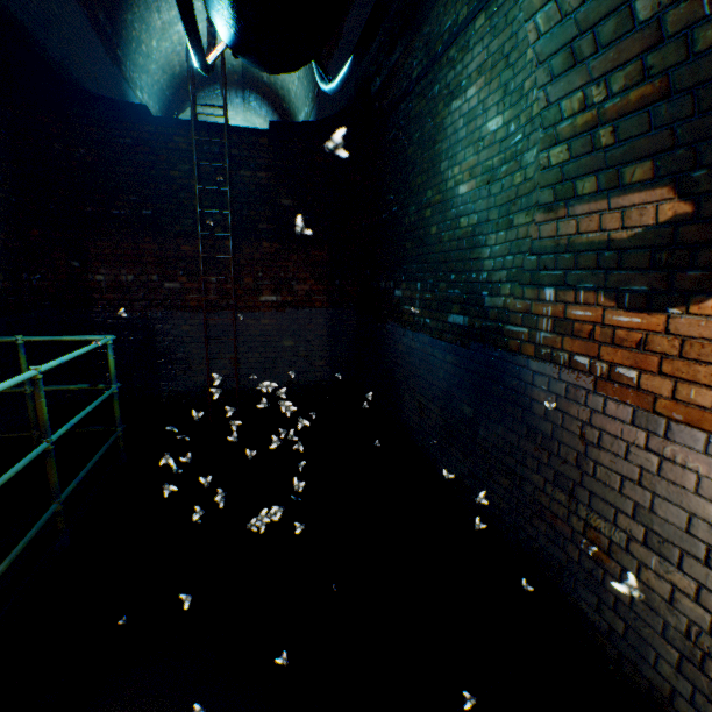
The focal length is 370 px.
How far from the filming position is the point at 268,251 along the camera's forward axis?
5.96 m

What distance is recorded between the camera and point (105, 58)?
7.64 metres

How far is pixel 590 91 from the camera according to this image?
169cm

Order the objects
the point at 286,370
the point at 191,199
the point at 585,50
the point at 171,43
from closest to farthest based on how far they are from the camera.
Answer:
the point at 585,50 < the point at 191,199 < the point at 286,370 < the point at 171,43

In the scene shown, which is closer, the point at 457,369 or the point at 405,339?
the point at 457,369

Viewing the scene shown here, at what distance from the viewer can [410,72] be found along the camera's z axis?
4241 millimetres

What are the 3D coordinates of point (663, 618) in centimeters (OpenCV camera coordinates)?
(142, 121, 173)

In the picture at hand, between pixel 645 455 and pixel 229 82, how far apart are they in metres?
17.0

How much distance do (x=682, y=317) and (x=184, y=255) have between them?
586 cm

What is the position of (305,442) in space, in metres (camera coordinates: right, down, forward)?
(-0.83, 1.41, 6.00)

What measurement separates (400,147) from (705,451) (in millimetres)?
4273

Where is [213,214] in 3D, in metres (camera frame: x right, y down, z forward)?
(-2.17, -2.14, 5.65)

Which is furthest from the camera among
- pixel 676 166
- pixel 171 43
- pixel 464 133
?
pixel 171 43

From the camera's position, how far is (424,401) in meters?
4.10

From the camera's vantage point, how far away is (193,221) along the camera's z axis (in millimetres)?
5596

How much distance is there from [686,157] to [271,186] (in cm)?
537

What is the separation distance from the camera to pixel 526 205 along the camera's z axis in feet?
8.08

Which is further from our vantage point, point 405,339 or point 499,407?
point 405,339

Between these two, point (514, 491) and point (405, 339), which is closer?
point (514, 491)

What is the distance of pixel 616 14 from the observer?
146cm

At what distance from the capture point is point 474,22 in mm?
3044

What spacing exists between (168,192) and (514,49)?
15.7 feet

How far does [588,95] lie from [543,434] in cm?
183
